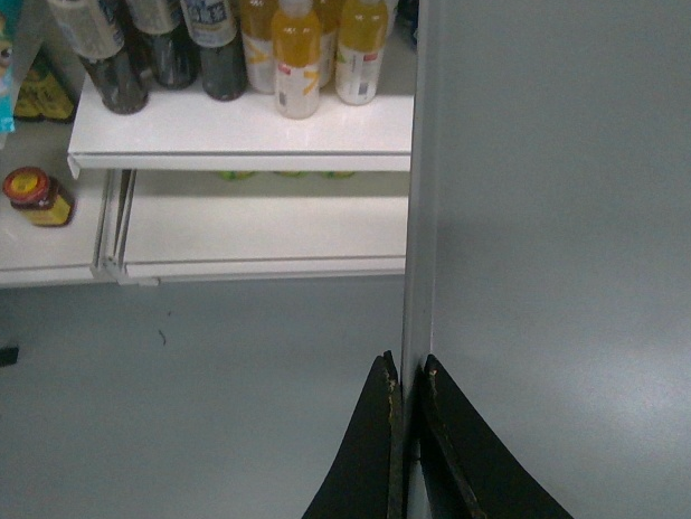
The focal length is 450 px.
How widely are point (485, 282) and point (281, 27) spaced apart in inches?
21.33

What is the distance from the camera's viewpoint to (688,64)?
0.418 feet

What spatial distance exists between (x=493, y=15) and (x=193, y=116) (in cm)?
61.1

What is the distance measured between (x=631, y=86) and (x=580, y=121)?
0.019 meters

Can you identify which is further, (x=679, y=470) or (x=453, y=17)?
(x=453, y=17)

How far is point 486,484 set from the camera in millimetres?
63

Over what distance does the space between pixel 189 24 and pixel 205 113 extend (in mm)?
123

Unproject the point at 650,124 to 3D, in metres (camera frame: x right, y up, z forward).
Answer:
(0.084, 0.037, 0.123)

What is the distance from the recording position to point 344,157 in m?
0.654

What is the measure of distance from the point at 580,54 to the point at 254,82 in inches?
23.68

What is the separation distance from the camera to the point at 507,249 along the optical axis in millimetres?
110

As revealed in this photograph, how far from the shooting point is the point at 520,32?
0.125 meters

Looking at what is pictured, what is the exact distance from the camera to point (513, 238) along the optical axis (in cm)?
11.1

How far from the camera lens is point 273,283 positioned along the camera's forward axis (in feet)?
3.306

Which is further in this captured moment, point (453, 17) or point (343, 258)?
point (343, 258)

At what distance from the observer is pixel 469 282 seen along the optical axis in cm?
10.8

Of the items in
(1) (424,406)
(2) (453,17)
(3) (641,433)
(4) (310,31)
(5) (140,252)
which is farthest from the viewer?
(5) (140,252)

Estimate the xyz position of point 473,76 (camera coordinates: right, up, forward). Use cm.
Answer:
(3.5, 4.9, 12.2)

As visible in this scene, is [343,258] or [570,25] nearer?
[570,25]

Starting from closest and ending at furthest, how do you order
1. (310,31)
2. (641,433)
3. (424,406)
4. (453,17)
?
1. (424,406)
2. (641,433)
3. (453,17)
4. (310,31)

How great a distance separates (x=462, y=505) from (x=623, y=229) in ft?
0.279

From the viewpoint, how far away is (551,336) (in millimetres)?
107

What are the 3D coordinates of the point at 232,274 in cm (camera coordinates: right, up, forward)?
(-23.5, -3.2, 95.6)
